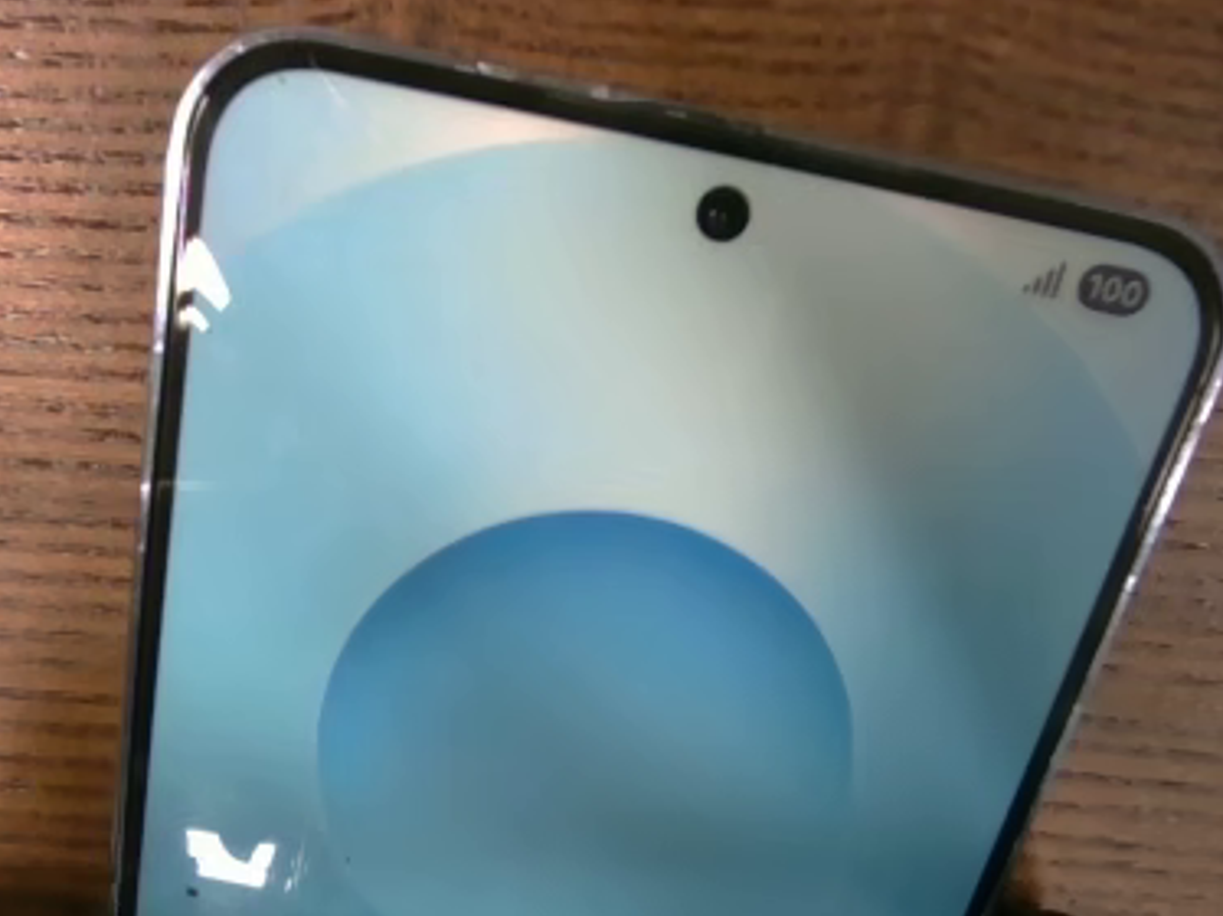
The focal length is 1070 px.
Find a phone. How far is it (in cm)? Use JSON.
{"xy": [678, 413], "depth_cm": 7.7}
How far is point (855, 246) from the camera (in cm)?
7.5
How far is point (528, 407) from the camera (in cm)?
7.7
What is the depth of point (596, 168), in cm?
7.2
